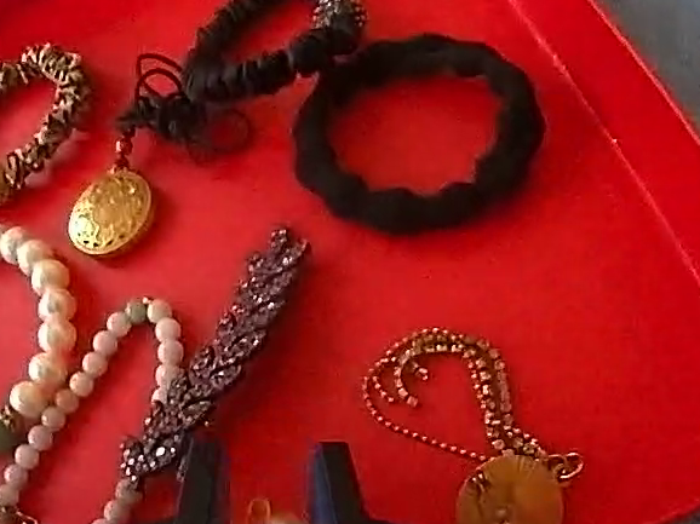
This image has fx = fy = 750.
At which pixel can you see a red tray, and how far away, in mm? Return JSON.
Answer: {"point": [673, 309], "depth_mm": 131}
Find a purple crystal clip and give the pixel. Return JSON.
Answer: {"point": [225, 357]}
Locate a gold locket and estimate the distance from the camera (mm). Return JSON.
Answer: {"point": [110, 212], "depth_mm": 191}
